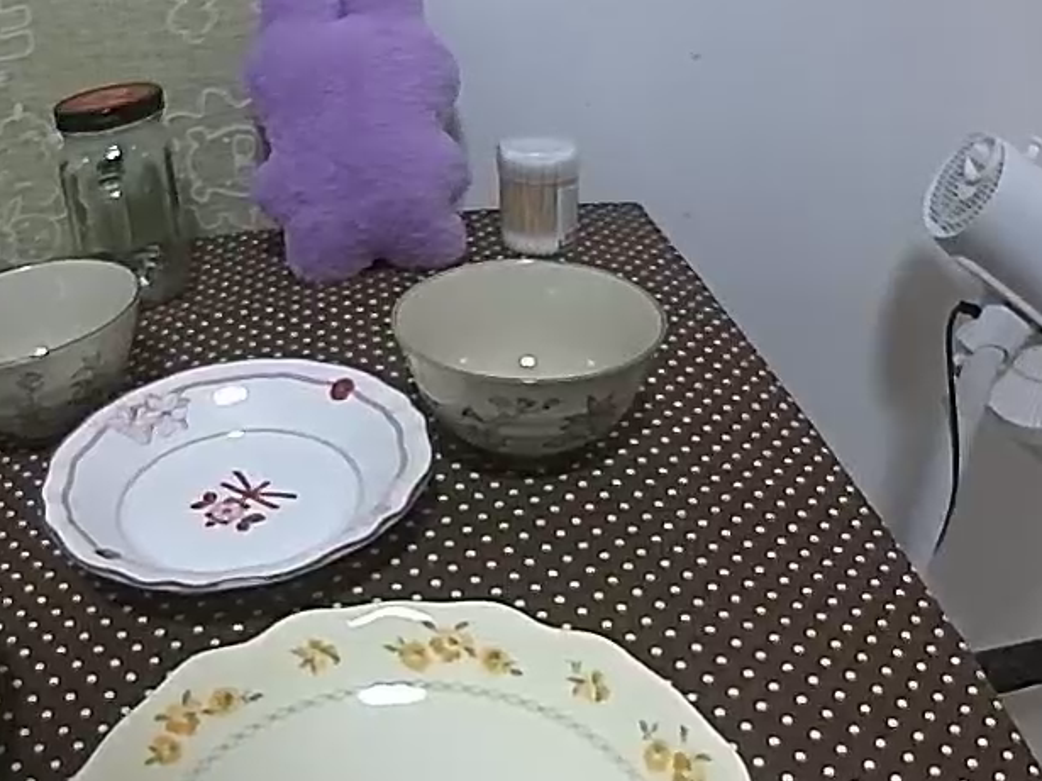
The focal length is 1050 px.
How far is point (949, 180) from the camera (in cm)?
68.0
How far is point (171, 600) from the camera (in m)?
0.430
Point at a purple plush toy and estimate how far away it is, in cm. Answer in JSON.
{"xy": [348, 77], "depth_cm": 61.6}
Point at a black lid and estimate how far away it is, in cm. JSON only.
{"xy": [133, 99], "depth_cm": 58.7}
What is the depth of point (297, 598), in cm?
42.8
